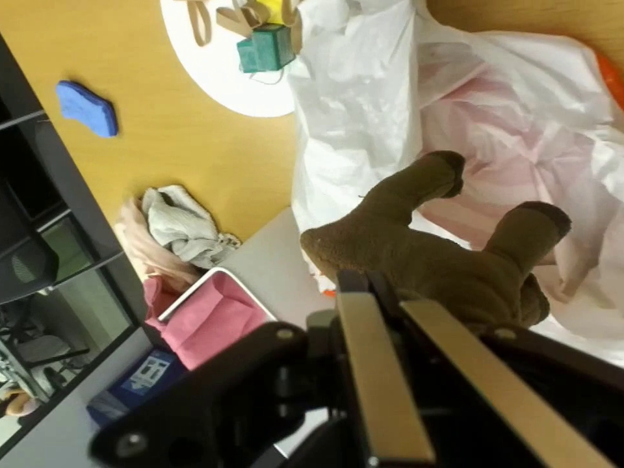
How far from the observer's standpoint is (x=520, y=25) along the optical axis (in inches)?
15.89

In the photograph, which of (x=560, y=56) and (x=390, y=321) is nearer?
(x=390, y=321)

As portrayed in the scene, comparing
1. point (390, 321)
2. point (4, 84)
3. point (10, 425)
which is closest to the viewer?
point (390, 321)

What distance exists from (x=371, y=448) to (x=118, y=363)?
12.652 feet

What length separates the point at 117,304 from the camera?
4021mm

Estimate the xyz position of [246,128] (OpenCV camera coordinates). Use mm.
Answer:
(-88, -139, 625)

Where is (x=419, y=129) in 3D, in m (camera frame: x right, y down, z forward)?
(0.083, -0.081, 0.378)

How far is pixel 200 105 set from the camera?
2.112 ft

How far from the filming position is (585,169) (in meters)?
0.42

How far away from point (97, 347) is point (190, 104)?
473.2cm

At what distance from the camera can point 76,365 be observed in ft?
14.64

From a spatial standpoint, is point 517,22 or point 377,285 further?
point 517,22

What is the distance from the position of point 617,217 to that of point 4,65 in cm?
344.6

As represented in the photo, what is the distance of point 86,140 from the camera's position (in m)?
0.85

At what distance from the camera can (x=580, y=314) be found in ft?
1.42

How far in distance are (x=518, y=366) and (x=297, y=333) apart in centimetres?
5.3

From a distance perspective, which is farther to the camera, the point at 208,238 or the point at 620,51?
the point at 208,238

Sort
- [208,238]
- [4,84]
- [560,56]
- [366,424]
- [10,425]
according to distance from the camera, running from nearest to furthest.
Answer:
[366,424], [560,56], [208,238], [4,84], [10,425]

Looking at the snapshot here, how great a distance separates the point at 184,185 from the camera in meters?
0.77

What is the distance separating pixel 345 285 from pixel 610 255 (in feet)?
1.20

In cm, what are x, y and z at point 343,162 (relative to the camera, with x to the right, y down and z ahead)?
(2.6, -6.1, 41.4)

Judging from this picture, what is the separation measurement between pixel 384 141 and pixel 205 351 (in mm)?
500

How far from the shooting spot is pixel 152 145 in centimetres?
75.3
